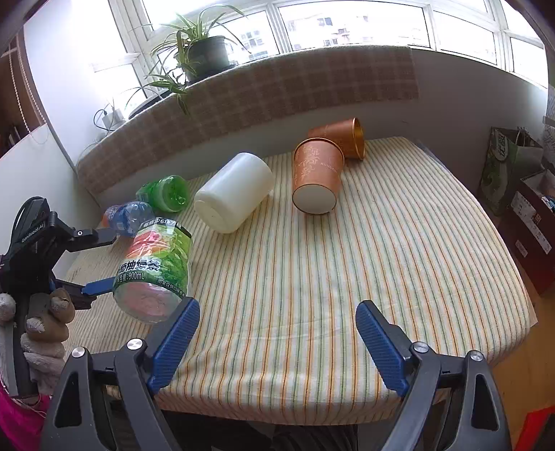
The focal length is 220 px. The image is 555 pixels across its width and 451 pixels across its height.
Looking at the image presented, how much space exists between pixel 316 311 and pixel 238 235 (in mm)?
147

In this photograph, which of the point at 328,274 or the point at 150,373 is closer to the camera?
the point at 150,373

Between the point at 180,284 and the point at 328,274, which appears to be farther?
the point at 328,274

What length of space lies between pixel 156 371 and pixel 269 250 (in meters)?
0.202

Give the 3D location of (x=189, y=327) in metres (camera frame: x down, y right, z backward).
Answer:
(0.048, -0.043, -0.093)

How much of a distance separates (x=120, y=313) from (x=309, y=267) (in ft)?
0.879

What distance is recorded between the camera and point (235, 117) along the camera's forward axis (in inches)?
16.53

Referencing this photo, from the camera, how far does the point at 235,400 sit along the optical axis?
141 mm

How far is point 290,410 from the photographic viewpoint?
132 millimetres

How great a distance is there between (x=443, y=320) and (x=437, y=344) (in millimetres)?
23

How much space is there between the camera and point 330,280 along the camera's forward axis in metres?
0.206

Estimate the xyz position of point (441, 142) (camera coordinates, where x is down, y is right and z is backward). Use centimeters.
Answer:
(-21.9, 41.7, -42.4)

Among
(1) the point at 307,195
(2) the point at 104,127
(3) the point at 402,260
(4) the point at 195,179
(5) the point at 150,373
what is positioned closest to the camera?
(5) the point at 150,373

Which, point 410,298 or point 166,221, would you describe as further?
point 166,221

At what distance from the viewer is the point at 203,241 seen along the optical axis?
11.70 inches

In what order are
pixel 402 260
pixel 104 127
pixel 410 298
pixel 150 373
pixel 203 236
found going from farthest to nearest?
1. pixel 104 127
2. pixel 203 236
3. pixel 402 260
4. pixel 410 298
5. pixel 150 373

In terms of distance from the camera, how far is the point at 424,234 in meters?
0.209

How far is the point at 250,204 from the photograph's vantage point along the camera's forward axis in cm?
28.3

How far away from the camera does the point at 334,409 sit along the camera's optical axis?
0.124 meters

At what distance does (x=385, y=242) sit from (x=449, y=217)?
100 mm

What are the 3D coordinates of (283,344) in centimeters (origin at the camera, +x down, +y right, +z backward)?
(10.2, 0.5, -17.1)

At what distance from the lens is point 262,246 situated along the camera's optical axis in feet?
0.859

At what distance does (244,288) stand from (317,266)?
0.263ft
